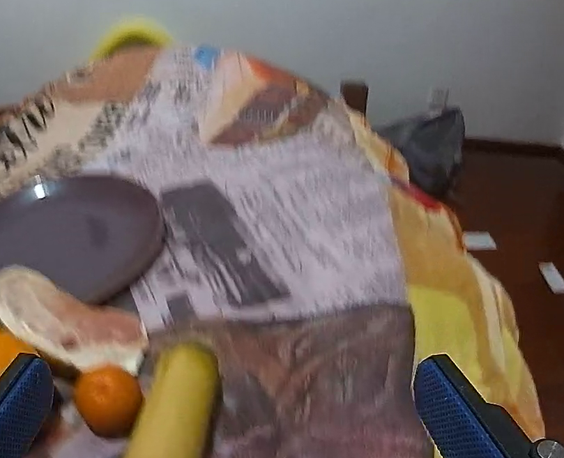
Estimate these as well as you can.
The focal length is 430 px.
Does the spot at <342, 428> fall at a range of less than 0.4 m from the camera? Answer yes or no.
yes
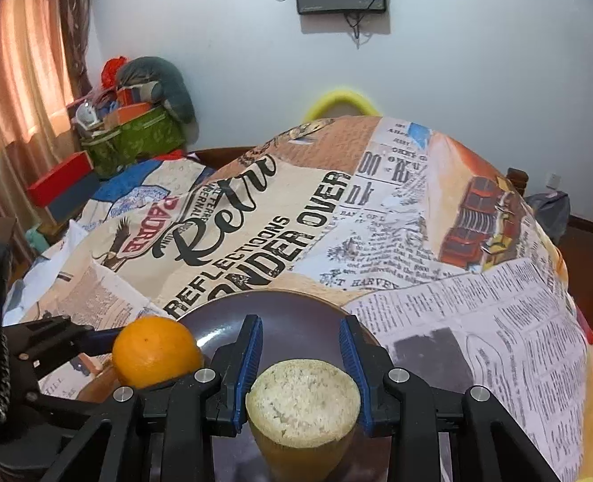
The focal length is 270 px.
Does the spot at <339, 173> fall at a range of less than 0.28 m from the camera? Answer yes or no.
no
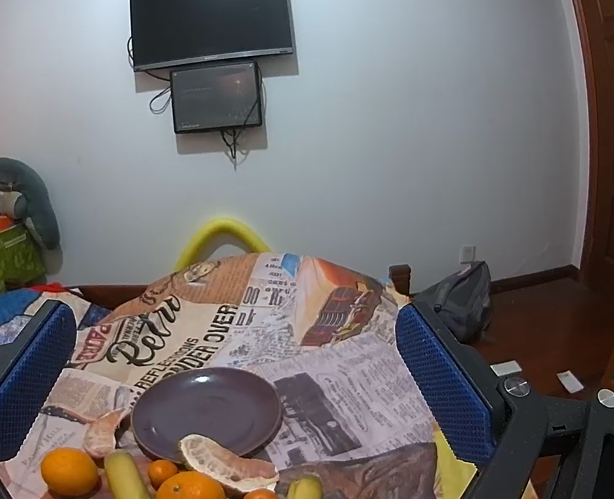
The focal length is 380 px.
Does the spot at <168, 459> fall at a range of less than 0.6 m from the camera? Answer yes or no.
yes
